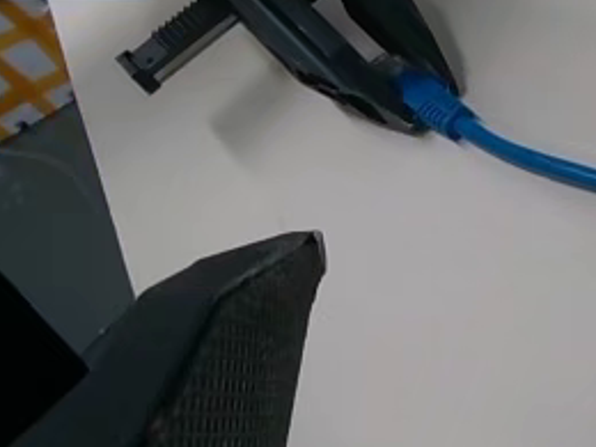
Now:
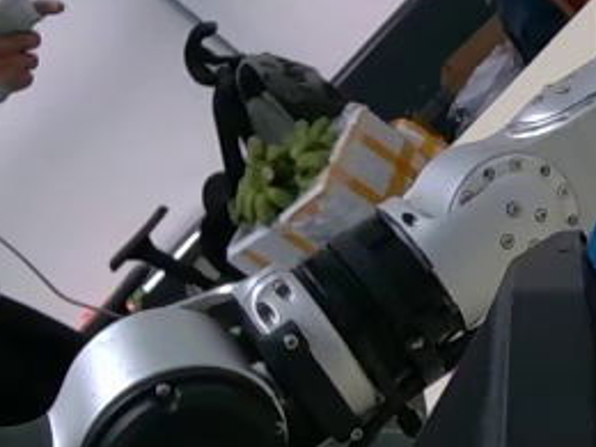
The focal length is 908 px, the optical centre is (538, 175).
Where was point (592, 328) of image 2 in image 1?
on the gripper
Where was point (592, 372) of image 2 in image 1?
on the gripper
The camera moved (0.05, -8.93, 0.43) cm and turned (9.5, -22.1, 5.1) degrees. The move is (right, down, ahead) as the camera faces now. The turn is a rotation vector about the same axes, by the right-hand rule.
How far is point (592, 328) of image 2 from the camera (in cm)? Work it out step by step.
Same point in image 1: it moves with the camera, so can't triangulate
Depth ≈ 7.5 cm
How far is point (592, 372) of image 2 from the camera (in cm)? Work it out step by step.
Same point in image 1: it moves with the camera, so can't triangulate
Depth ≈ 6.9 cm
